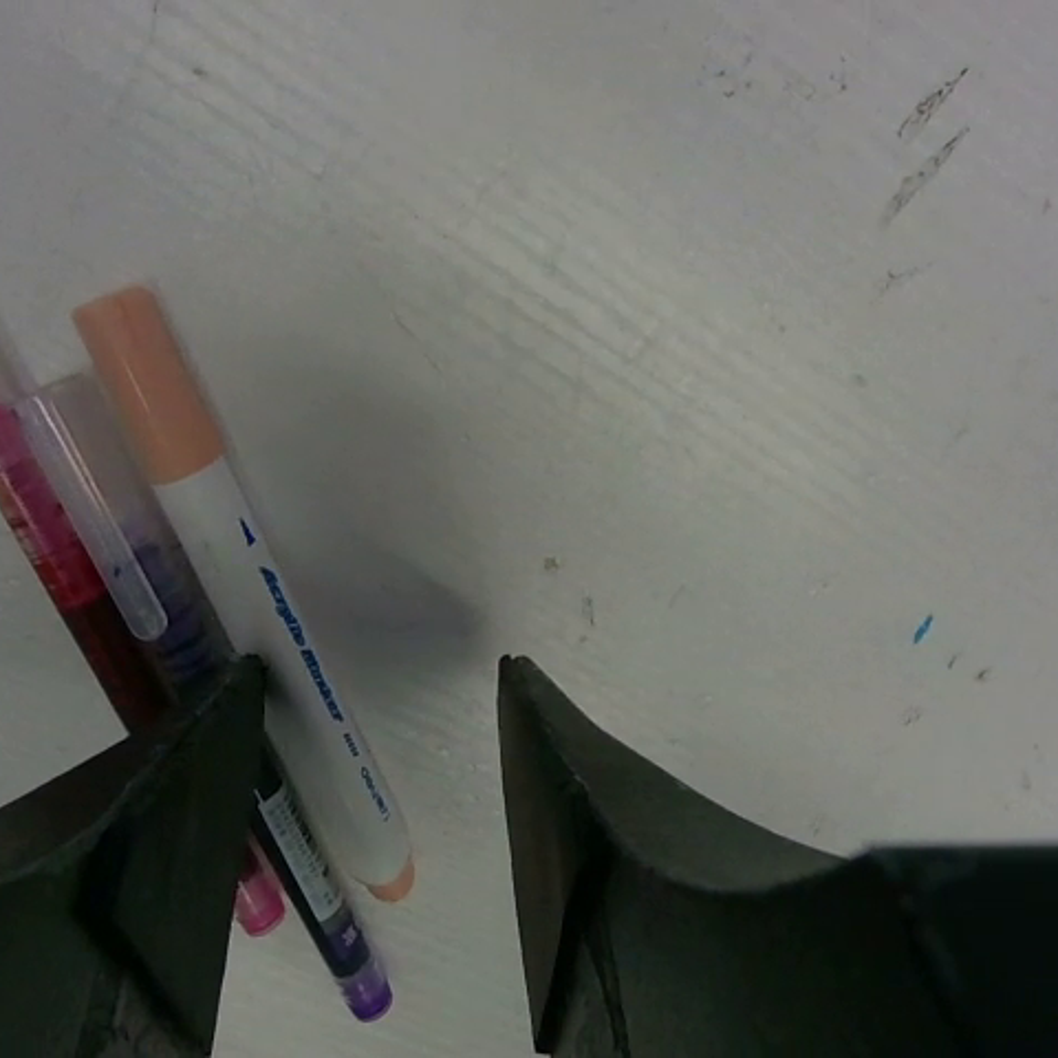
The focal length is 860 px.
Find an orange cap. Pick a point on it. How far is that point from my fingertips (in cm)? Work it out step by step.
Where the fingertips would meet: pixel (391, 677), depth ~ 14.8 cm
Orange cap: pixel (128, 340), depth ~ 13.6 cm
Ahead = object depth - fingertip depth = 13.6 - 14.8 = -1.2 cm
Right of the fingertips ~ -4.1 cm
Down from the fingertips ~ -5.5 cm
Total distance = sqrt(ahead**2 + right**2 + down**2) = sqrt((-1.2)**2 + (-4.1)**2 + (-5.5)**2) = 7.0 cm
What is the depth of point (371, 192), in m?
0.14
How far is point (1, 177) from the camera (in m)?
0.13
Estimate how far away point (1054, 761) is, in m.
0.18
